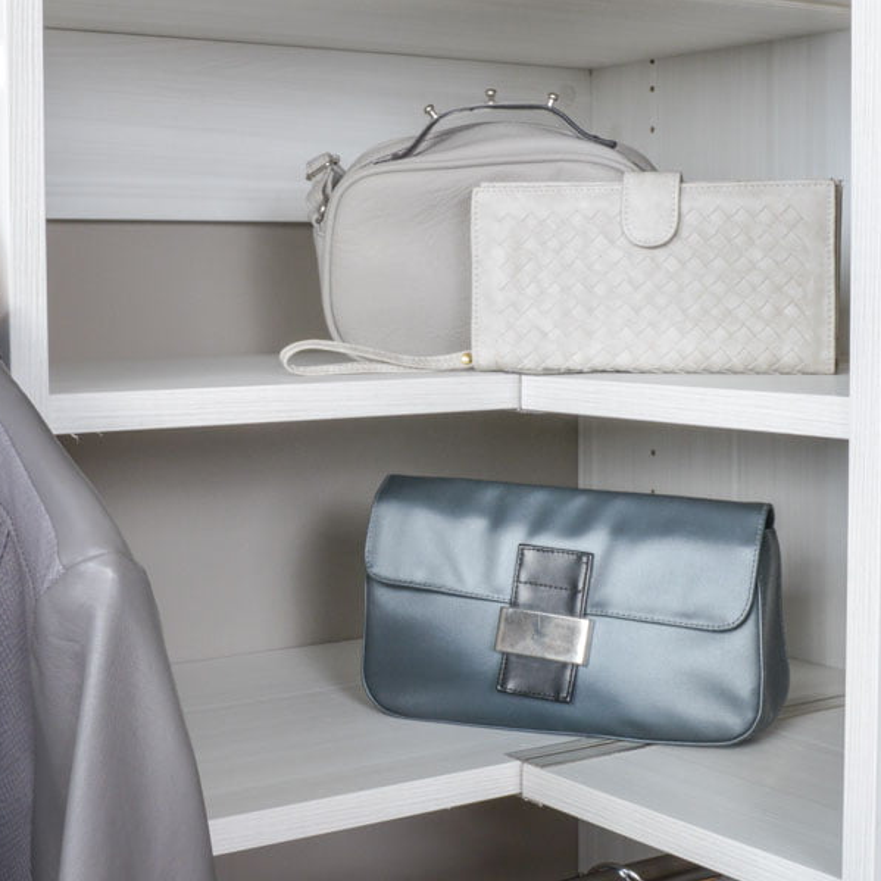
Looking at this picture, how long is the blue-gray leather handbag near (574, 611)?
around 0.9 ft
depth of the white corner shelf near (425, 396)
around 5.0 ft
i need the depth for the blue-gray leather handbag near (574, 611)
around 5.1 ft
